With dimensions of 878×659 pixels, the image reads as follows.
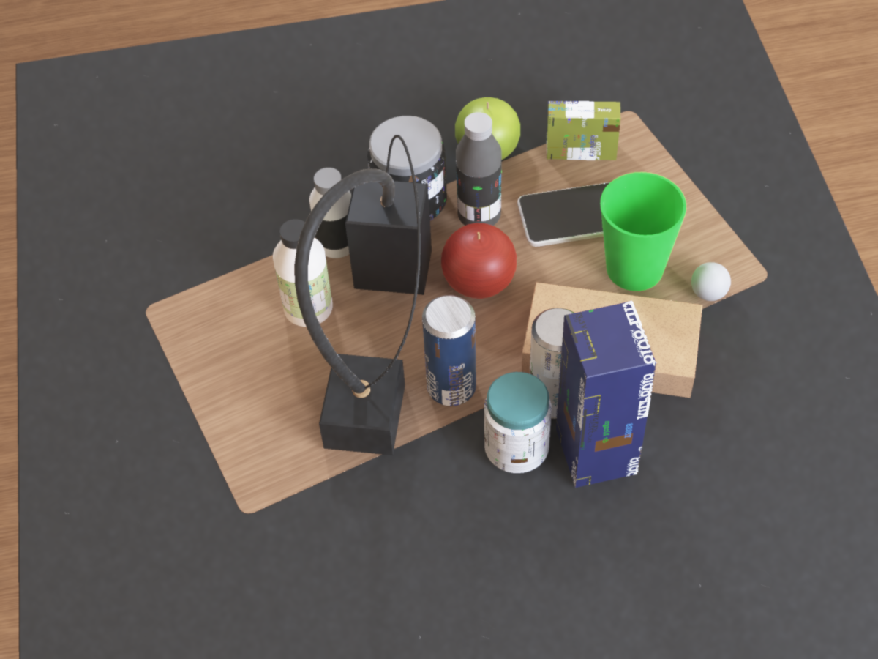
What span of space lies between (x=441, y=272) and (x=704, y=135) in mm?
380

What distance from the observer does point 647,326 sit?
1.484 meters

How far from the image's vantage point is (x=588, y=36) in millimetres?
1802

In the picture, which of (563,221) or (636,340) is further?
(563,221)

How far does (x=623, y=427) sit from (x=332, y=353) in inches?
11.42

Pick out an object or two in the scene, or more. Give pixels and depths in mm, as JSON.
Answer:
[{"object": "bottle", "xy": [315, 274], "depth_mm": 1482}]

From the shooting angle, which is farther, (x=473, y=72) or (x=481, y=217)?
(x=473, y=72)

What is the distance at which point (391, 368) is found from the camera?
4.747ft

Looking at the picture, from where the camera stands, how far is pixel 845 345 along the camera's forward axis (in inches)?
59.49

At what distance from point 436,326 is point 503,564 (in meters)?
0.245

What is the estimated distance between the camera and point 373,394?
142.9 cm

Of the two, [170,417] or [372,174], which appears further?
[170,417]

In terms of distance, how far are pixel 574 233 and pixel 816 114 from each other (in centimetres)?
153.1

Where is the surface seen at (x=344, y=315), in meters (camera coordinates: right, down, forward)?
(-0.105, -0.015, 1.554)

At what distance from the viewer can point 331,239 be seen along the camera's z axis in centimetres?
157.5

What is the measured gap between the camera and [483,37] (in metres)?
1.807

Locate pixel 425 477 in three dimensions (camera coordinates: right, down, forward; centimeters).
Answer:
(-1.4, 15.3, 143.3)

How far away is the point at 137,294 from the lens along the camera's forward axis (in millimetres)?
1582
